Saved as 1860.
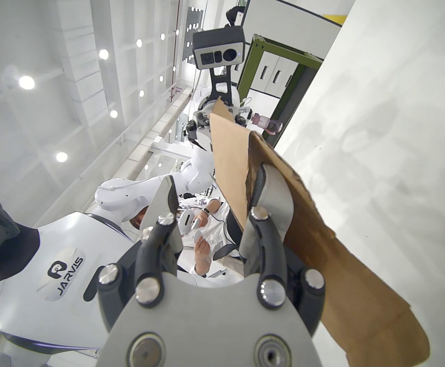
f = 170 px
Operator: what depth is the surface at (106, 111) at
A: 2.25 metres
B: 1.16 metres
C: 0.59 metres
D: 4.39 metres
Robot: D
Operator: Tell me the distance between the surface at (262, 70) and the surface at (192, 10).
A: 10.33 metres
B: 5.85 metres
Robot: B
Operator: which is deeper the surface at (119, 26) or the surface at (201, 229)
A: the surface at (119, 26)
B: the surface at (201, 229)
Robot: A
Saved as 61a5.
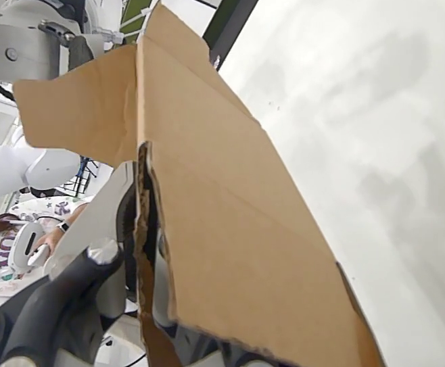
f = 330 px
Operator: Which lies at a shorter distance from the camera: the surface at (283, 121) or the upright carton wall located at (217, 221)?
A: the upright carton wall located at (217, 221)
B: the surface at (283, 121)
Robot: A
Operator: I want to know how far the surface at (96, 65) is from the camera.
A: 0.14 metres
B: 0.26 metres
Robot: A
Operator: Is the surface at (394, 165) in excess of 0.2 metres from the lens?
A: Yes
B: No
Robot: A
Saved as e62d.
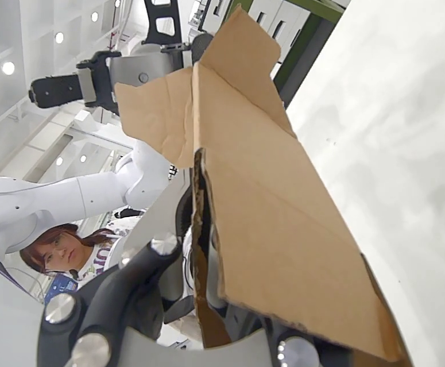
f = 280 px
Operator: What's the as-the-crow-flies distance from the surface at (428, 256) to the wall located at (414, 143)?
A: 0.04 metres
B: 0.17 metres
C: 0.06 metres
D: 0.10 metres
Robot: D
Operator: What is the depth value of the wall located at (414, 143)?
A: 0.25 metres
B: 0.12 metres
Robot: A
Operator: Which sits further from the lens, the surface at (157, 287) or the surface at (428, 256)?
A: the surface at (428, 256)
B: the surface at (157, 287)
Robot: A
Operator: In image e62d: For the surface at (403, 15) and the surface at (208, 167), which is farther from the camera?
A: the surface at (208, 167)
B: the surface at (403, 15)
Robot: B
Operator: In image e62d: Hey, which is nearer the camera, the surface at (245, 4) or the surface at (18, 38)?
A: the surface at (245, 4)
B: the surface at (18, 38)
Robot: A
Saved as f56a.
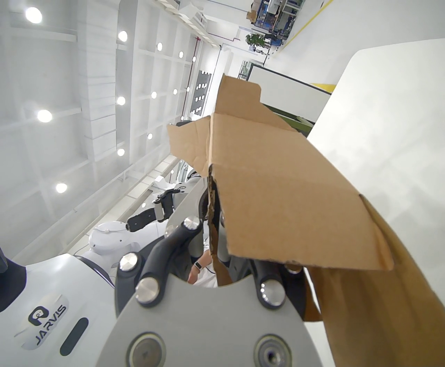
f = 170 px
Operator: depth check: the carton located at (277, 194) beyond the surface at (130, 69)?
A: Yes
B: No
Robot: B
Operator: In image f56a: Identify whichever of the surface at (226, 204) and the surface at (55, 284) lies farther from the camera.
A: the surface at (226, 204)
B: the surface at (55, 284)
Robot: B
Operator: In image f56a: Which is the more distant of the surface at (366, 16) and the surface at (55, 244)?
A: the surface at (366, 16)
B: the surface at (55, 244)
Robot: B
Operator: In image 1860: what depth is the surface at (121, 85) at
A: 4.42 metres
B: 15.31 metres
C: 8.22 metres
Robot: A
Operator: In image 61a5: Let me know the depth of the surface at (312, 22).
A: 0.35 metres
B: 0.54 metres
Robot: A
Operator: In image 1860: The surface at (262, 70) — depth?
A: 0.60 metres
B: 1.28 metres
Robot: B
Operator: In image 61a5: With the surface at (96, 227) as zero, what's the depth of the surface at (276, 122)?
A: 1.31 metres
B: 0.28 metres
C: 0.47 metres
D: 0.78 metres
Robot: B
